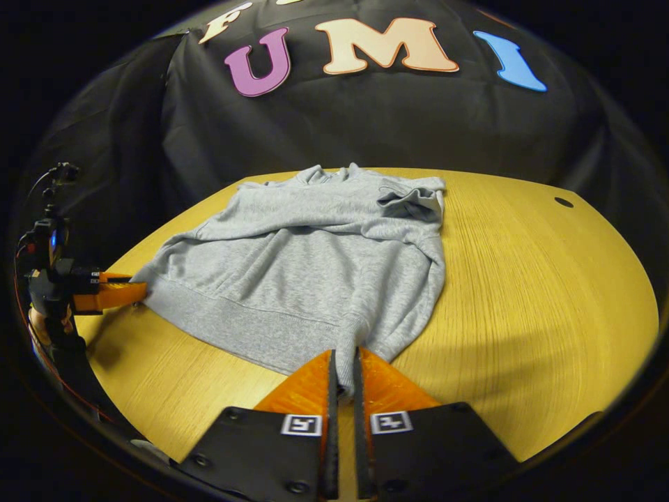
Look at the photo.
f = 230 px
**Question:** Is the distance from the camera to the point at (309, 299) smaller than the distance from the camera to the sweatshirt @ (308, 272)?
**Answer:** Yes.

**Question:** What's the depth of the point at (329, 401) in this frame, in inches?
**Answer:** Roughly 3.1 in from the viewpoint.

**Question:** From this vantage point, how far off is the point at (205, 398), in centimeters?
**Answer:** 12.2 cm.

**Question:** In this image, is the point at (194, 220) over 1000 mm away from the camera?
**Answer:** No.

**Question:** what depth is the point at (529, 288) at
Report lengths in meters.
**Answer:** Maybe 0.174 m.

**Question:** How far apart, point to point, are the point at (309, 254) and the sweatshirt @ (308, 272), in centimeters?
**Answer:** It comes to 3.2 cm.

